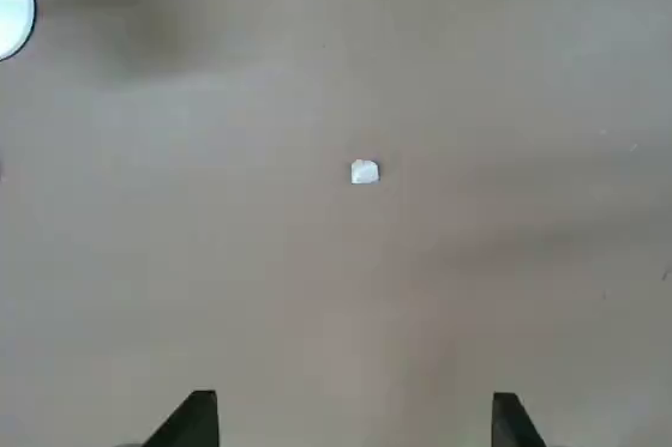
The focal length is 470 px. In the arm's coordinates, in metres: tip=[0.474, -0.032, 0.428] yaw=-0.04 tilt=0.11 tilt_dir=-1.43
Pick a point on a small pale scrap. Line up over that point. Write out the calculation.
Small pale scrap: pixel (365, 173)
Spot straight below the gripper: (374, 209)
Offset right in the image ≈ -0.011 m
Offset up in the image ≈ 0.046 m
Image right, in the arm's axes = (cos(yaw), sin(yaw)) = (cos(-0.04), sin(-0.04)) = (0.999, -0.040)
Image up, in the arm's axes = (-sin(yaw), cos(yaw)) = (0.040, 0.999)
Move = offset right × image right + offset up × image up = -0.011 × (0.999, -0.040) + 0.046 × (0.040, 0.999) = (-0.009, 0.046) m
Target = tip + move = (0.474, -0.032) + (-0.009, 0.046) = (0.465, 0.014) m
Distance to move = √((-0.009)² + 0.046²) = 0.047 m
Lined up to begin with (within 0.02 m)? 0.047 ≥ 0.02, so no
